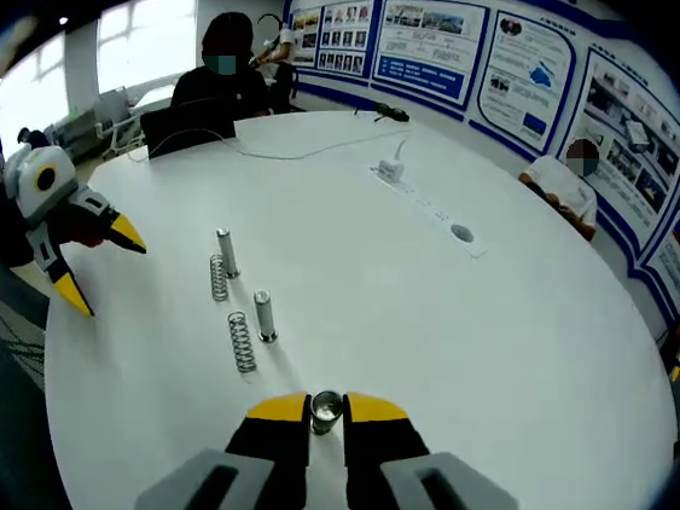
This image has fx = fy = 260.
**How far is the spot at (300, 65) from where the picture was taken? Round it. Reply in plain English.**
From the lens, the spot at (300, 65) is about 3.22 m away.

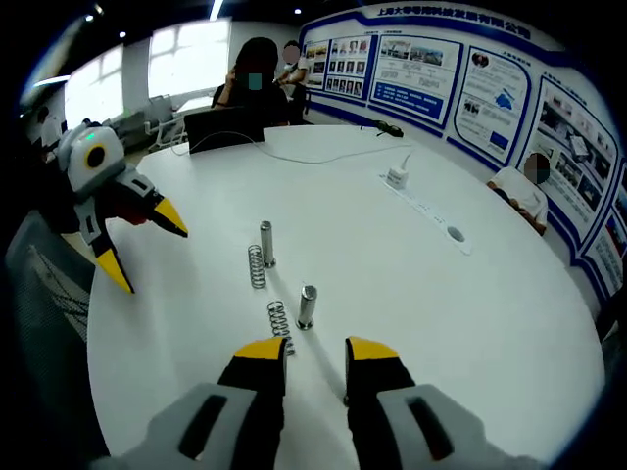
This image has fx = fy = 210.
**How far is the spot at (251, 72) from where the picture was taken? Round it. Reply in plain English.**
From the lens, the spot at (251, 72) is about 0.63 m away.

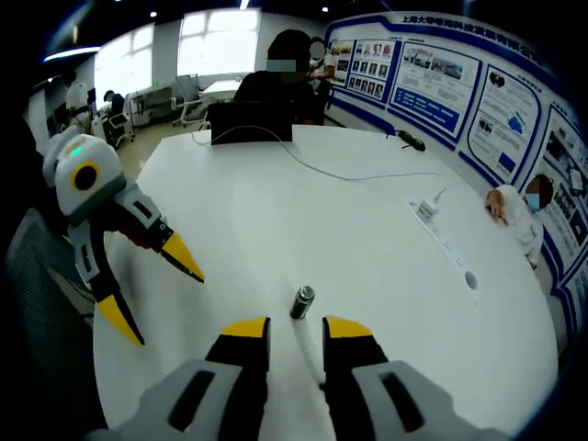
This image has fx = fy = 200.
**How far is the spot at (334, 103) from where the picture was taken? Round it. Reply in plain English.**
From the lens, the spot at (334, 103) is about 3.31 m away.

